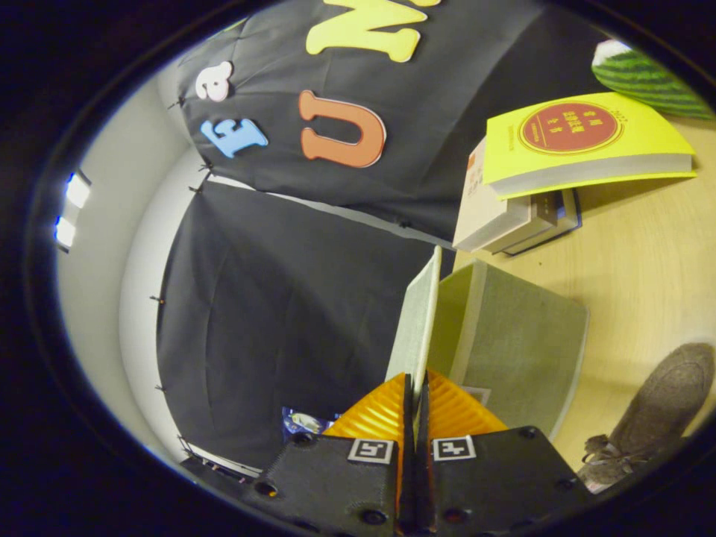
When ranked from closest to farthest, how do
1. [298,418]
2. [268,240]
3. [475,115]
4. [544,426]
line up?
[544,426], [475,115], [298,418], [268,240]

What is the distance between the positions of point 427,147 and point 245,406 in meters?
1.384

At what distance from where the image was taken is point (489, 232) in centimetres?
30.7

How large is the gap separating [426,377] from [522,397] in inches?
4.89

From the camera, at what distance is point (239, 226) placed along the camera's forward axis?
3.522 ft

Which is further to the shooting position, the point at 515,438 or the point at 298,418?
the point at 298,418

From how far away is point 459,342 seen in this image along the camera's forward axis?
165mm

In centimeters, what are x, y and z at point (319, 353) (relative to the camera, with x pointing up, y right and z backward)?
(-41.4, -18.0, -99.2)

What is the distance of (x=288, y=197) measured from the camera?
109.2 centimetres

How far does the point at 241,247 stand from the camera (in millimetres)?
1058

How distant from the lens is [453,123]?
1.436 ft

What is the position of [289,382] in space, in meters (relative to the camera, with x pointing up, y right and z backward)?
(-0.567, -0.338, -0.962)

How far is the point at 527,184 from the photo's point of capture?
20.4 cm

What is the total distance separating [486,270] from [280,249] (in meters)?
0.970

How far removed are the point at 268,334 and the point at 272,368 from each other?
17.5 centimetres

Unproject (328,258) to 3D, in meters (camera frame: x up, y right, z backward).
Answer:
(0.047, -0.122, -1.000)

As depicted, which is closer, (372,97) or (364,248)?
(372,97)

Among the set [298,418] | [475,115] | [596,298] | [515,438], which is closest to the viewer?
[515,438]

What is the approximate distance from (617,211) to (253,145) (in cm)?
108.8

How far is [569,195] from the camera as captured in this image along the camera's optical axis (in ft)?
0.768

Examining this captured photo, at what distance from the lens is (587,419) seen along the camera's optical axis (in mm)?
110

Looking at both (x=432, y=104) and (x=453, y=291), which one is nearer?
(x=453, y=291)

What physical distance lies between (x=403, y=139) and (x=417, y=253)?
511 mm
